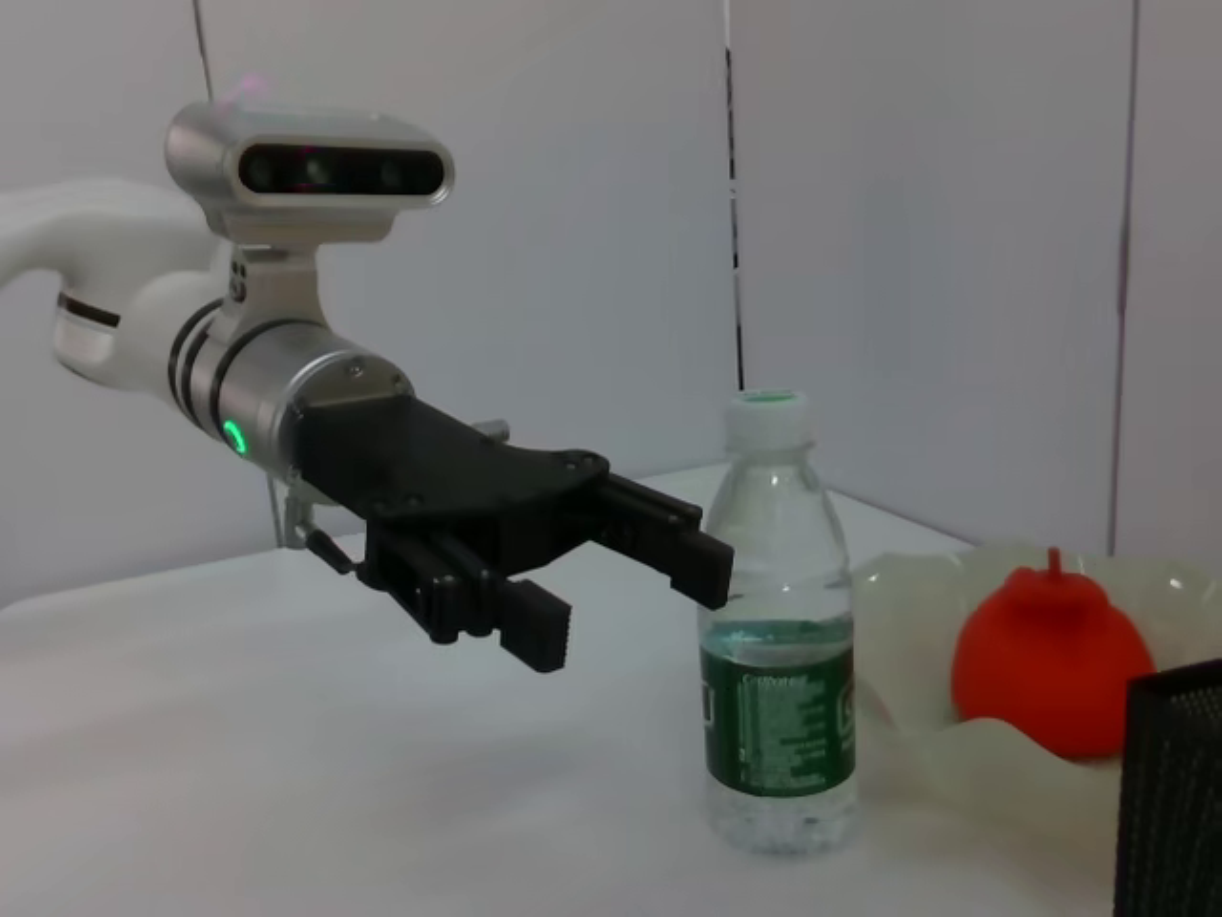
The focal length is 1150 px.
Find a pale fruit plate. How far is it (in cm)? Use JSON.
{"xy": [978, 765], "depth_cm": 43.5}
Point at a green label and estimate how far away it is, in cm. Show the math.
Location: (778, 725)
Endpoints: (705, 723), (854, 723)
Size in pixels = 854 - 705 = 149 px
Actual size ≈ 5.6 cm
Depth = focal length × actual size / size in pixels = 1150 × 5.6 / 149 = 43.2 cm
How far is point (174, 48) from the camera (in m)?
0.789
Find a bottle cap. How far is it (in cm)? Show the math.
Location: (766, 419)
Endpoints: (726, 422), (808, 417)
Size in pixels = √((808 - 726)² + (422 - 417)²) = 82 px
Actual size ≈ 2.9 cm
Depth = focal length × actual size / size in pixels = 1150 × 2.9 / 82 = 40.7 cm
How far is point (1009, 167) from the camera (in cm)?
68.1
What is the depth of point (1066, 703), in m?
0.488
